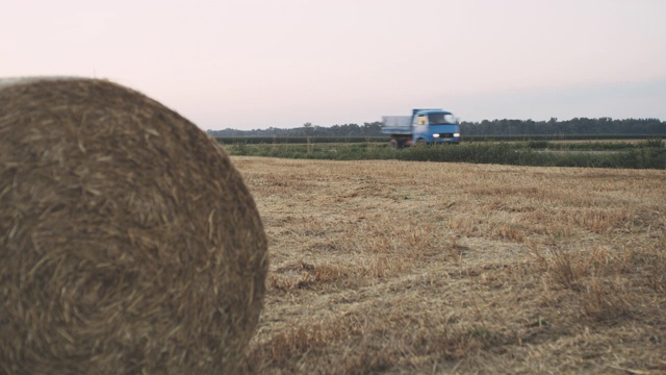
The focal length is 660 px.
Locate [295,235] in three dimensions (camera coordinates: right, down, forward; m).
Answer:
(-0.48, 0.61, 8.23)

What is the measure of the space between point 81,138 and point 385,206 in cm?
785

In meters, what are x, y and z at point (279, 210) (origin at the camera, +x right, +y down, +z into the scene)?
(-0.84, 0.37, 10.34)

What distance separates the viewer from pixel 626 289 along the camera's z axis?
214 inches

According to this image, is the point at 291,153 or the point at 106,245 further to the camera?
the point at 291,153

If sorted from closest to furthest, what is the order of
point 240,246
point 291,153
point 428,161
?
point 240,246
point 428,161
point 291,153

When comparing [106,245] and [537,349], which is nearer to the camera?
[106,245]

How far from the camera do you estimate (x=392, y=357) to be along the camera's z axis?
4.15m

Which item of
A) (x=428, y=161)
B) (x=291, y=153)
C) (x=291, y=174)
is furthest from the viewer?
(x=291, y=153)

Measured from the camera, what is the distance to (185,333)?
349cm

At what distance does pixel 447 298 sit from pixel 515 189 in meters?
7.44

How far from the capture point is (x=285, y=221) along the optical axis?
9.28 metres

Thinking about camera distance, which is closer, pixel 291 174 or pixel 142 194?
pixel 142 194

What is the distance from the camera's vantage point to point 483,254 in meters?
7.09

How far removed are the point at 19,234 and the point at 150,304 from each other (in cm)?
72

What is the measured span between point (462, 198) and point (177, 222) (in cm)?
827

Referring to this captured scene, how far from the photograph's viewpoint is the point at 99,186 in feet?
10.8

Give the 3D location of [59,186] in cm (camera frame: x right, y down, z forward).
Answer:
(-134, 0, 323)

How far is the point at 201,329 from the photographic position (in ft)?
11.6

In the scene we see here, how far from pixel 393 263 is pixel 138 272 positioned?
357 centimetres

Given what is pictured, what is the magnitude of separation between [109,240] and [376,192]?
9625mm

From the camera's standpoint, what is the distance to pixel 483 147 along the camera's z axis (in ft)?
82.8

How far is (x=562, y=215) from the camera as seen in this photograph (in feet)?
30.1
